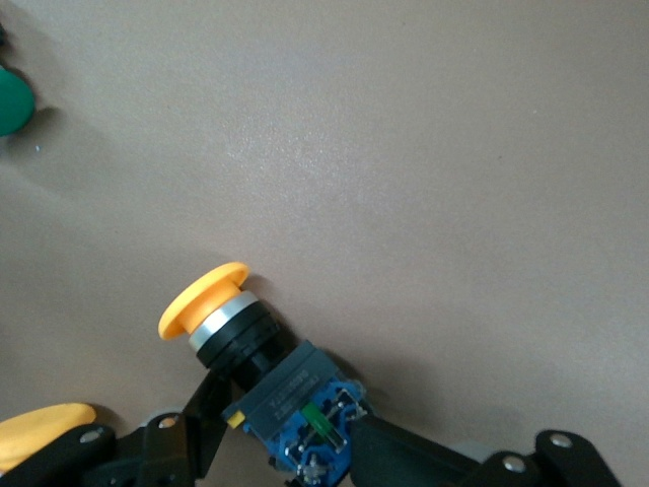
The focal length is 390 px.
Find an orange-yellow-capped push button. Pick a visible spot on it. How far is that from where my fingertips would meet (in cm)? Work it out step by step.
Where the fingertips would meet: pixel (301, 388), depth ≈ 16.4 cm
Orange-yellow-capped push button: pixel (217, 286), depth ≈ 14.1 cm
Forward = object depth - fingertip depth = 14.1 - 16.4 = -2.3 cm
Right of the fingertips ≈ -2.9 cm
Down from the fingertips ≈ -4.5 cm
Total distance = √(forward² + right² + down²) = √((-2.3)² + (-2.9)² + (-4.5)²) = 5.8 cm
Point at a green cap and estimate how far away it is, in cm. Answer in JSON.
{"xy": [16, 96], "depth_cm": 16.1}
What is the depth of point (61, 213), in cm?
17.1
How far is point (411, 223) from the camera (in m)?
0.159
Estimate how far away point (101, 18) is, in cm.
17.5
